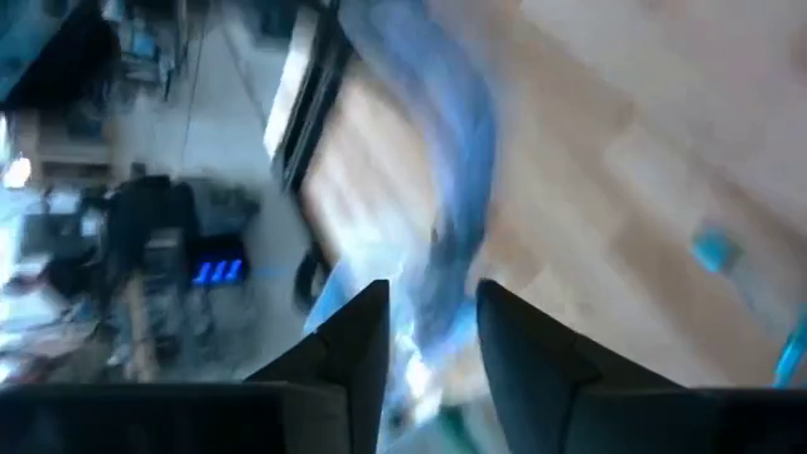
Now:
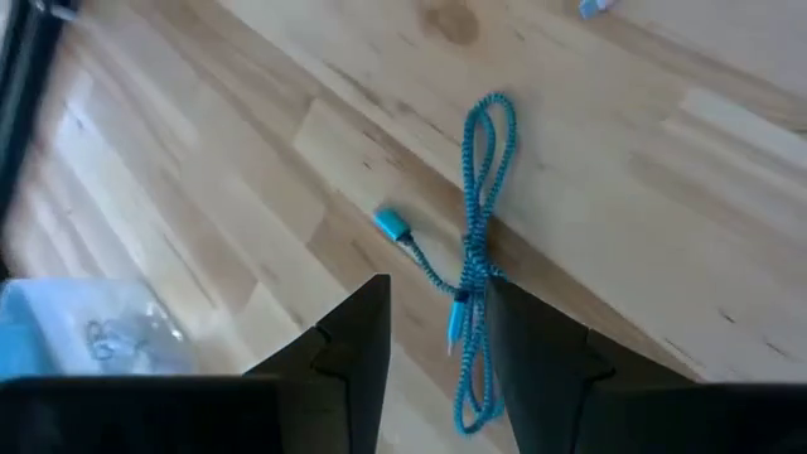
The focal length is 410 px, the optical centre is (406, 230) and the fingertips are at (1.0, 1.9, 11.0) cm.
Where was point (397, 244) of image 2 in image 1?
[714, 274]
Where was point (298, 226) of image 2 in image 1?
[595, 226]
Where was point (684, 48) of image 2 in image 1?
out of view
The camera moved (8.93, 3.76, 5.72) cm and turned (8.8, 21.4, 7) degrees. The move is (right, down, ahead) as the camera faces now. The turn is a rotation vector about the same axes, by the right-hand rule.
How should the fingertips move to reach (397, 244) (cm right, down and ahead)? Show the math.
Same point in image 1: (714, 274)
Lens distortion: small
With the camera's turn undone = (714, 274) rotated by (-8.8, -21.4, -7) degrees = (529, 302)
Shift in x = 529 - 397 = 132 px
Pixels from centre = 529 - 406 = 123 px
Depth = (focal length · move right - pixels from centre · move ahead) / shift = (410 · 8.93 - 123 · 5.72) / 132 = (3661.3 - 703.56) / 132 = 2957.74 / 132 = 22.4 cm
Right of the camera = (x - centre x) · depth / focal length = (397 - 406) · 22.4 / 410 = -0.5 cm
Down from the camera = (y - centre y) · depth / focal length = (244 - 230) · 22.4 / 410 = 0.8 cm
From the fingertips = (right, down, depth) - fingertips = (-0.5, 0.8, 22.4) - (1.0, 1.9, 11.0) = (-1.5, -1.1, 11.4) cm
Between the fingers? no
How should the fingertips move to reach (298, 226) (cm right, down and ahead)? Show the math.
Same point in image 1: (595, 226)
Lens distortion: small
With the camera's turn undone = (595, 226) rotated by (-8.8, -21.4, -7) degrees = (433, 275)
Shift in x = 433 - 298 = 135 px
Pixels from centre = 433 - 406 = 27 px
Depth = (focal length · move right - pixels from centre · move ahead) / shift = (410 · 8.93 - 27 · 5.72) / 135 = (3661.3 - 154.44) / 135 = 3506.86 / 135 = 26.0 cm
Right of the camera = (x - centre x) · depth / focal length = (298 - 406) · 26.0 / 410 = -6.8 cm
Down from the camera = (y - centre y) · depth / focal length = (226 - 230) · 26.0 / 410 = -0.3 cm
From the fingertips = (right, down, depth) - fingertips = (-6.8, -0.3, 26.0) - (1.0, 1.9, 11.0) = (-7.8, -2.2, 15.0) cm
Between the fingers? no
